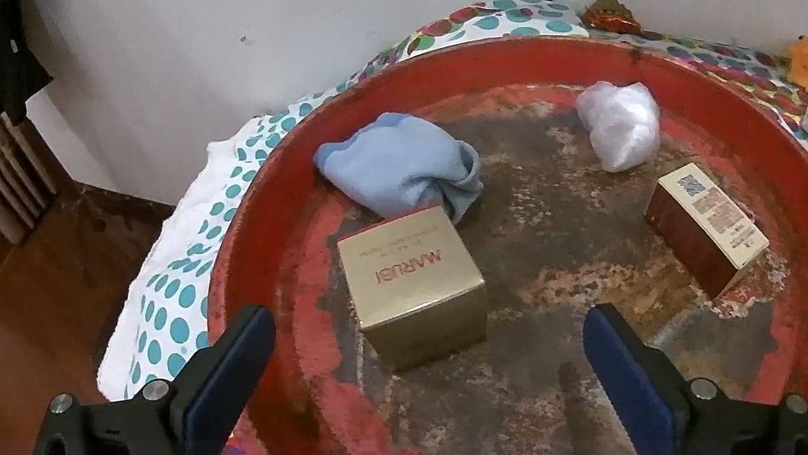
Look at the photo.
the gold box at (x=412, y=286) is the destination; in depth from the camera, the white wad goes closer
direction to move the blue cloth at (x=399, y=169) to reach the white label, left or right: right
In image terms, the vertical direction the white wad must move to reach the gold box at (x=412, y=286) is down.
Carrying the gold box at (x=412, y=286) to the white label means a horizontal move to the right in the frame.
Carrying the white wad to the blue cloth at (x=399, y=169) means a horizontal move to the left in the frame.
In this shot, the vertical image direction of the blue cloth at (x=399, y=169) with respect to the gold box at (x=412, y=286) is up.
For the white label versus the white wad in the camera frame, the vertical direction is down.
